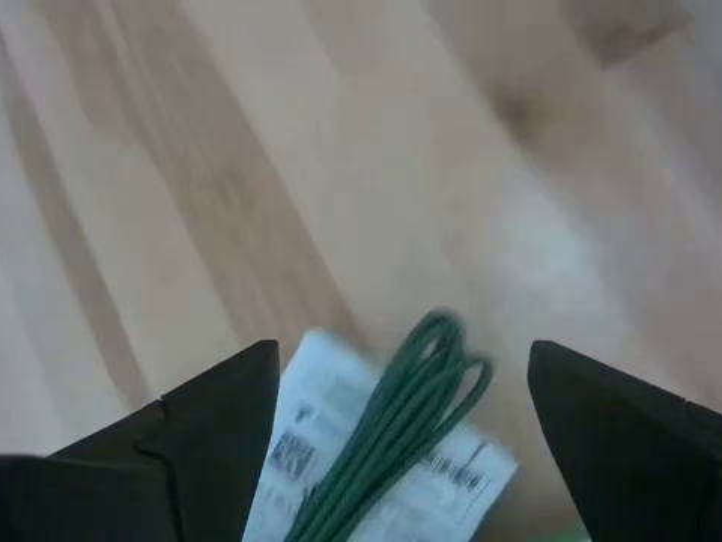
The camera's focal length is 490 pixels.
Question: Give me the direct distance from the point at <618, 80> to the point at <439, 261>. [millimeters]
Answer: Roughly 98 mm.

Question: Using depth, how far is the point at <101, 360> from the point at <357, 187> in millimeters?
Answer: Roughly 131 mm.

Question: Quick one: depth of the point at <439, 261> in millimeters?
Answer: Roughly 189 mm.

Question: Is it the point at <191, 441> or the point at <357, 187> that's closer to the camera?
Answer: The point at <191, 441>.

